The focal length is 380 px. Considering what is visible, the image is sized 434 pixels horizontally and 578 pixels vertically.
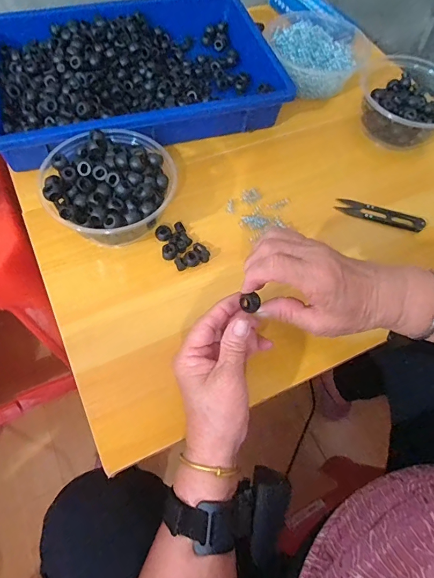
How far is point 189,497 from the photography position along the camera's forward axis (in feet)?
0.938

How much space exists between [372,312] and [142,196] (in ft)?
0.769

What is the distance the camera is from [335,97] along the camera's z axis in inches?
22.00

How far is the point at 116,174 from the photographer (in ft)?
1.270

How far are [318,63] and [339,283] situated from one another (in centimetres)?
42.7

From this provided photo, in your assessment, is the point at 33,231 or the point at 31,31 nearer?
the point at 33,231

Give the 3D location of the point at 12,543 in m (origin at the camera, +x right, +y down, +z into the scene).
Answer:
(-0.381, 0.473, 0.701)

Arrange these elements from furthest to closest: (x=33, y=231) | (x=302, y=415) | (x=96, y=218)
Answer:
(x=302, y=415) > (x=33, y=231) > (x=96, y=218)

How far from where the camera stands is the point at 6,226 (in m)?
0.463

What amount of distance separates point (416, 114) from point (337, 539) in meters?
0.489

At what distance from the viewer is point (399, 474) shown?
36.2 cm

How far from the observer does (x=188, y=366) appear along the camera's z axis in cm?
30.4

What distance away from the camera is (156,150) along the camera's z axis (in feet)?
1.341

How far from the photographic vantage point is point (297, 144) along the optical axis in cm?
51.8

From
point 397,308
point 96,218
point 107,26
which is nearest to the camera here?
point 397,308

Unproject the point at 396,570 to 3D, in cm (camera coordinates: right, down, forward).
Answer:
(10.9, 17.1, 23.5)

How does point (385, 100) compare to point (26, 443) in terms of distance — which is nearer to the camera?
point (385, 100)

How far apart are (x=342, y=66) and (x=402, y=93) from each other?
0.092 metres

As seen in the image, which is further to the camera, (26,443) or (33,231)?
(26,443)

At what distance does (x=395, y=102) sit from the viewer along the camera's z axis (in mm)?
518

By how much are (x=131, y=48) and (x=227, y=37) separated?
0.524ft

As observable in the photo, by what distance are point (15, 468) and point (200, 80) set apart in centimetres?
76.7

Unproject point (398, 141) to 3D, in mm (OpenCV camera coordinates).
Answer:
(238, -194, 514)
